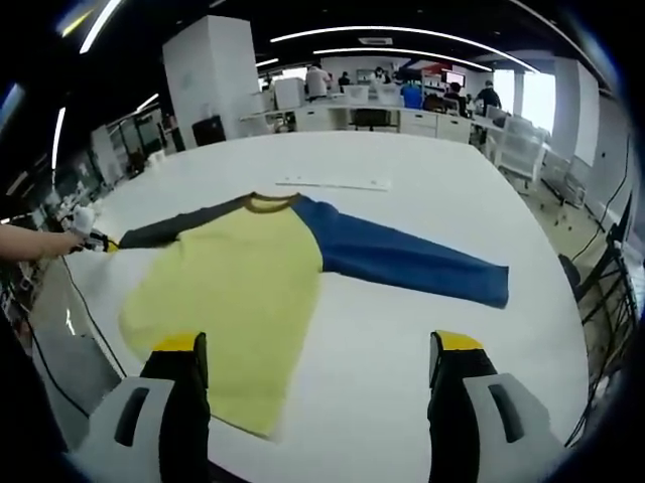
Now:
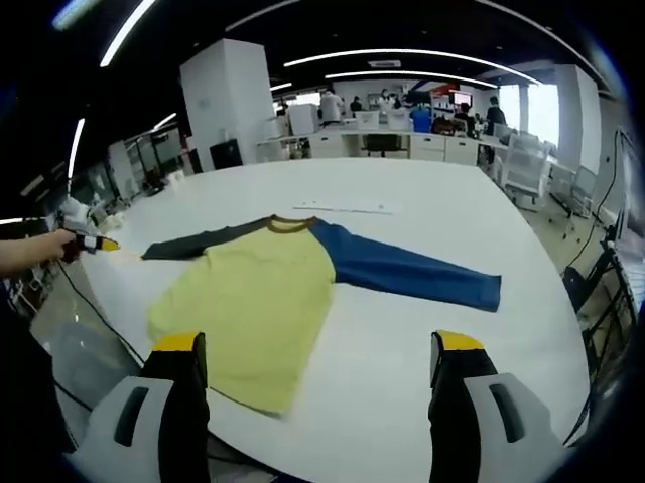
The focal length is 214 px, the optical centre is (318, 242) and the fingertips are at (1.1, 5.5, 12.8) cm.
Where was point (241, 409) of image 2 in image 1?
[227, 428]
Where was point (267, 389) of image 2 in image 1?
[253, 404]
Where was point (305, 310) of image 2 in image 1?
[290, 304]
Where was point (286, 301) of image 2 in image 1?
[267, 295]
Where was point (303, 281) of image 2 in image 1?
[286, 270]
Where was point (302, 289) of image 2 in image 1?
[285, 280]
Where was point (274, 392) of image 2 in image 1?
[261, 410]
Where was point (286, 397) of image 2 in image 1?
[273, 415]
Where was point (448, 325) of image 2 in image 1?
[448, 324]
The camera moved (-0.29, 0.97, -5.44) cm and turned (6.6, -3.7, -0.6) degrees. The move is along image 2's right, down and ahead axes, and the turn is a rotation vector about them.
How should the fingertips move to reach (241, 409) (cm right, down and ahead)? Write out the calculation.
Match in image 1: (227, 428)
Lens distortion: too large to triangulate
Estimated depth ≈ 19.1 cm
Right of the camera ≈ -9.5 cm
Down from the camera ≈ 20.7 cm
From the fingertips = (right, down, depth) − fingertips = (-9.5, 20.7, 19.1) − (1.1, 5.5, 12.8) = (-10.6, 15.2, 6.3) cm
Between the fingers? no
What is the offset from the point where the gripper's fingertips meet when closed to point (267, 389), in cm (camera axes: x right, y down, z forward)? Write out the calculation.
Match in image 1: (253, 404)
Lens distortion: too large to triangulate
Estimated depth ≈ 21.4 cm
Right of the camera ≈ -6.3 cm
Down from the camera ≈ 18.5 cm
From the fingertips = (right, down, depth) − fingertips = (-6.3, 18.5, 21.4) − (1.1, 5.5, 12.8) = (-7.4, 13.0, 8.6) cm
Between the fingers? no
